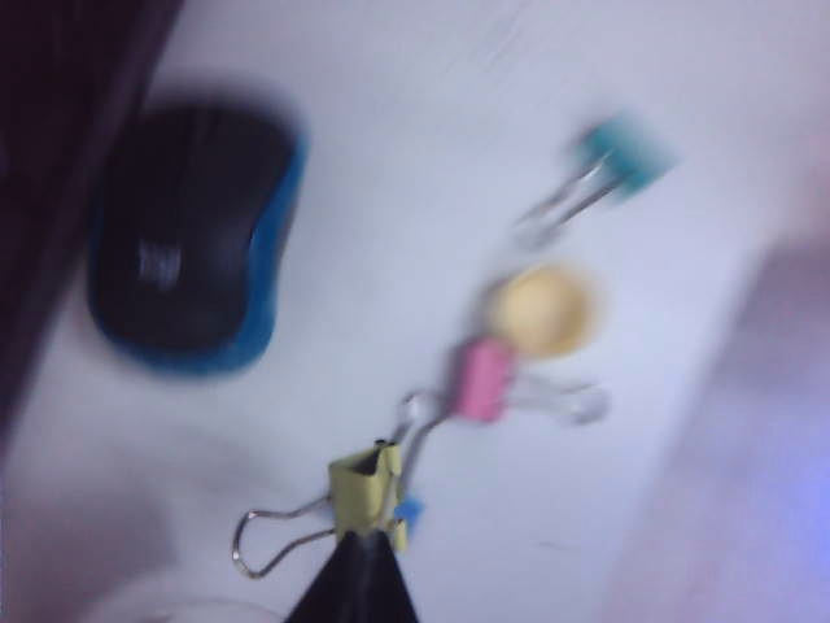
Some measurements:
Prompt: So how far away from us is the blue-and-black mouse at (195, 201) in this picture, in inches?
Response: roughly 6.4 inches

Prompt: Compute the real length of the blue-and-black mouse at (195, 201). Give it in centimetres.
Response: roughly 8.1 centimetres

